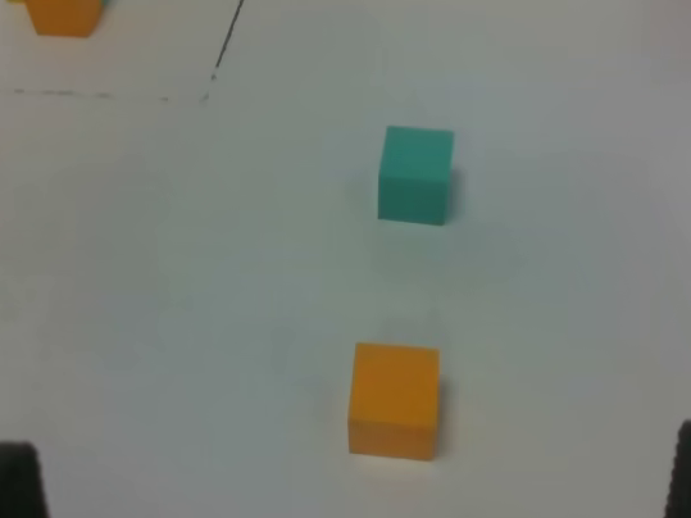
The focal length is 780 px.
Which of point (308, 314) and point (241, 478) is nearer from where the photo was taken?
point (241, 478)

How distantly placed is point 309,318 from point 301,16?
27.9cm

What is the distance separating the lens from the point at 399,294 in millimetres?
436

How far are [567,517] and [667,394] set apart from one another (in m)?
0.089

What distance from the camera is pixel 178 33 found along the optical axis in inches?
22.96

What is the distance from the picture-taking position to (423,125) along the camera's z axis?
1.722ft

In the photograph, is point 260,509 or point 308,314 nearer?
point 260,509

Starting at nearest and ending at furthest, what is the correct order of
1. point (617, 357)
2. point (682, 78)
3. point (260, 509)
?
point (260, 509), point (617, 357), point (682, 78)

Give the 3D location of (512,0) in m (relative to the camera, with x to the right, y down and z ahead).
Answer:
(0.129, -0.200, 0.616)

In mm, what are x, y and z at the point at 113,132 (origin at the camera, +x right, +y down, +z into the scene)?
(-153, -83, 514)

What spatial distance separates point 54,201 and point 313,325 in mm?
183

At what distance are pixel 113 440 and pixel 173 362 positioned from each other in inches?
1.97

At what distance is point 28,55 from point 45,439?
12.16 inches

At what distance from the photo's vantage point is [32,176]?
48.8 centimetres

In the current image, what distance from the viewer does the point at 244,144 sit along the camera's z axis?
0.510 metres

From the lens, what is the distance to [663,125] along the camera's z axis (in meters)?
0.528

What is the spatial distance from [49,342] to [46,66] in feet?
0.780

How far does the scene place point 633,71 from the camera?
563 mm

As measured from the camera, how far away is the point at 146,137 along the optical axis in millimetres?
512

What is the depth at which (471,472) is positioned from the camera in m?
0.371

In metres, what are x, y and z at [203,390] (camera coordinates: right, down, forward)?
(-0.072, 0.067, 0.395)

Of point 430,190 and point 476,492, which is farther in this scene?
point 430,190

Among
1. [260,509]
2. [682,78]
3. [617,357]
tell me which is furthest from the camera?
[682,78]
